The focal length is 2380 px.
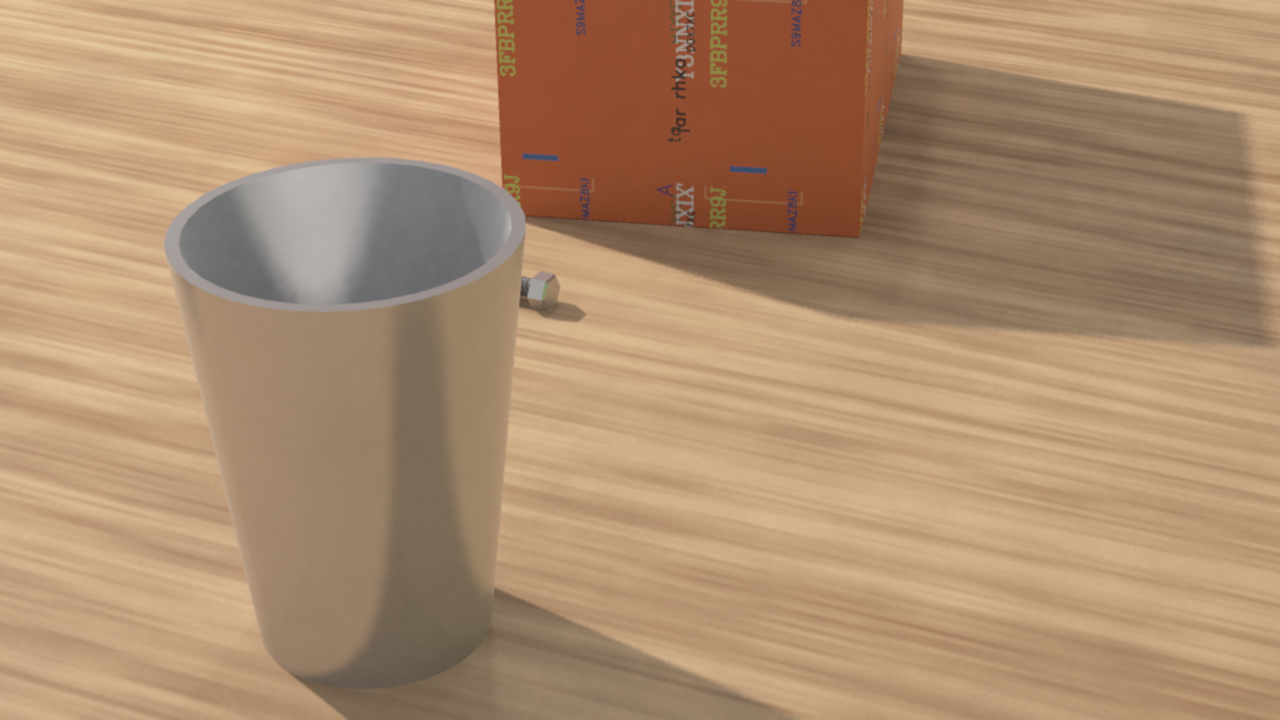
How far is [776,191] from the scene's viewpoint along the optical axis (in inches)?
27.99

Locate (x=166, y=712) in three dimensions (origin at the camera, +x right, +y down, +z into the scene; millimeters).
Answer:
(-102, 76, 511)

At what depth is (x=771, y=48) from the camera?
69.0 centimetres

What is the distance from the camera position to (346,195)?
1.727ft

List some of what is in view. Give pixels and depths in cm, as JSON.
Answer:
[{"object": "cup", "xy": [358, 402], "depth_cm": 47.4}]

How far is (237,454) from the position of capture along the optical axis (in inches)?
19.39

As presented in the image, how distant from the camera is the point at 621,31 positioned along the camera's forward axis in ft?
2.281

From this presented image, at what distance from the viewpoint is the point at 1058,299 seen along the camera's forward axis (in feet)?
2.222

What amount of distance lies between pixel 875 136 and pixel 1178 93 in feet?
0.422

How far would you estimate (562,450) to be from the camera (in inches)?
23.87

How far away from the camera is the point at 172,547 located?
0.568 meters

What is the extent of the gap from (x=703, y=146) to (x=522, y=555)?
0.615 feet

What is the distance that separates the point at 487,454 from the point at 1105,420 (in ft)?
0.626

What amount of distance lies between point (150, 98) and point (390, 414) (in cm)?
37.5

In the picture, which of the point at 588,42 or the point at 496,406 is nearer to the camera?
the point at 496,406

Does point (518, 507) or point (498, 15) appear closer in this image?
point (518, 507)

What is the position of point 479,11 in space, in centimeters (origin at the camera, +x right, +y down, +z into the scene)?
(-6.0, -13.1, 89.1)

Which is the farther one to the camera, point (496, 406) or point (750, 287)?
point (750, 287)
